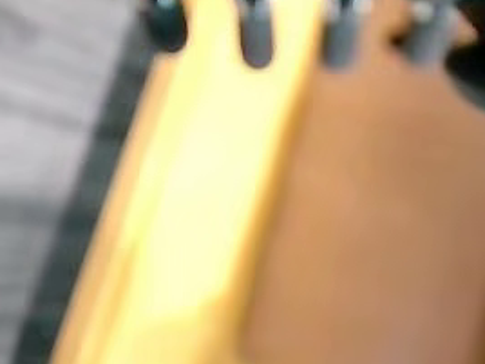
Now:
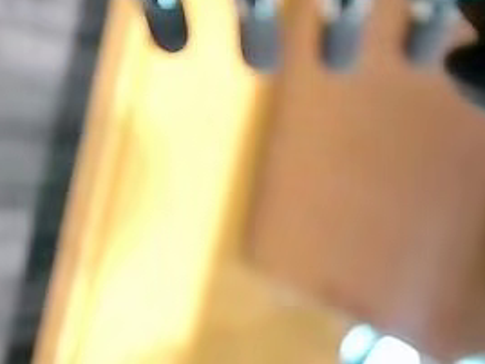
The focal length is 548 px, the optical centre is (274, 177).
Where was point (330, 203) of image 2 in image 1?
[326, 308]
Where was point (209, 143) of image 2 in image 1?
[214, 243]
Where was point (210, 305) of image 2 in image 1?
out of view
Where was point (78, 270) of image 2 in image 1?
[79, 362]
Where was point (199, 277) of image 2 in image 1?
out of view
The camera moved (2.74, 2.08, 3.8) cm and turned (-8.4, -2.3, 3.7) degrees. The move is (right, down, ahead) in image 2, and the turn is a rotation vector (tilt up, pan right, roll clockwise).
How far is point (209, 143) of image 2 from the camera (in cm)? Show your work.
Match in image 1: (214, 243)
Lens distortion: small
Without the rotation = (214, 243) rotated by (8.4, 2.3, -3.7) degrees = (238, 165)
Parallax in x = 238 - 209 = 29 px
Pixels from centre = 238 - 274 = -36 px
Depth = (focal length * move right - pixels from centre * move ahead) / parallax = (548 * 2.74 - (-36) * 3.8) / 29 = (1501.52 - (-136.8)) / 29 = 1638.32 / 29 = 56.5 cm
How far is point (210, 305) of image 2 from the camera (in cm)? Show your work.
Match in image 1: out of view, so can't triangulate
Estimated depth ~ 62.1 cm
